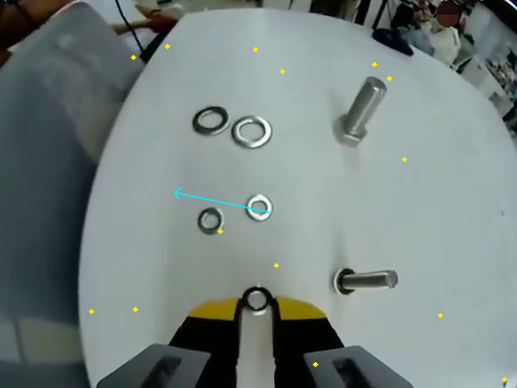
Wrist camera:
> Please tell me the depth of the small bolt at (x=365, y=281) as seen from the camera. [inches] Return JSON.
{"result_in": 3.9}
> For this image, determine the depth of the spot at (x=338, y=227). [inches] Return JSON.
{"result_in": 5.7}
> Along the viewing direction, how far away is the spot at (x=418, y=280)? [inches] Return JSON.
{"result_in": 5.1}
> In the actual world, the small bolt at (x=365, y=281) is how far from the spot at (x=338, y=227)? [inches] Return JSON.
{"result_in": 2.1}
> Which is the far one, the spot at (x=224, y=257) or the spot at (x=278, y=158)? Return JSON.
{"result": "spot at (x=278, y=158)"}
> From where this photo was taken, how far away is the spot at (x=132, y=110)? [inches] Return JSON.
{"result_in": 7.4}
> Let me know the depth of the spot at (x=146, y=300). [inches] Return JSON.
{"result_in": 4.7}
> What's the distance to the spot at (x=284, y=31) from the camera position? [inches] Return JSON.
{"result_in": 10.6}
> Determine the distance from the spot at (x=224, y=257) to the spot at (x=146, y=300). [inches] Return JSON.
{"result_in": 2.6}
